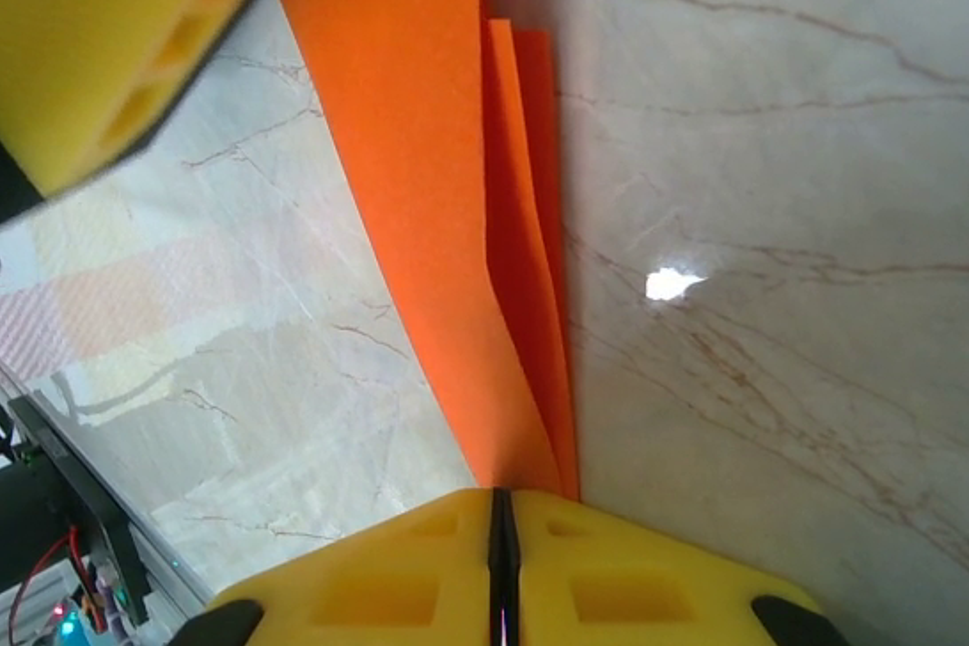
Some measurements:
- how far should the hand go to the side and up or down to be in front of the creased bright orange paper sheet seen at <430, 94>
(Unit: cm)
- 0.8cm to the left, 5.6cm up
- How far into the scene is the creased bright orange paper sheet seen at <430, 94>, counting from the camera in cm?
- around 7.3cm
